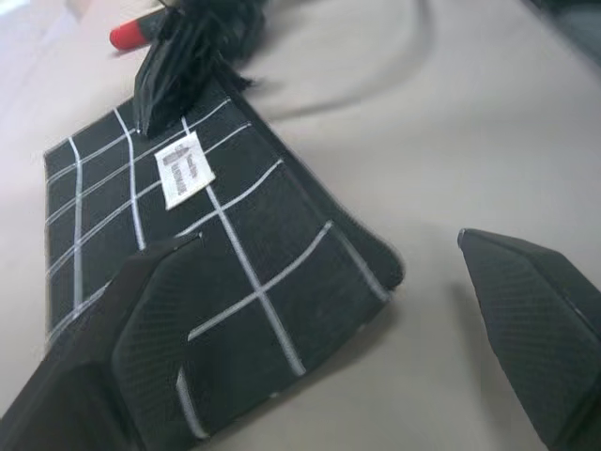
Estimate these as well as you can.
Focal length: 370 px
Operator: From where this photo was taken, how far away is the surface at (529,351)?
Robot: Close to 7.3 cm.
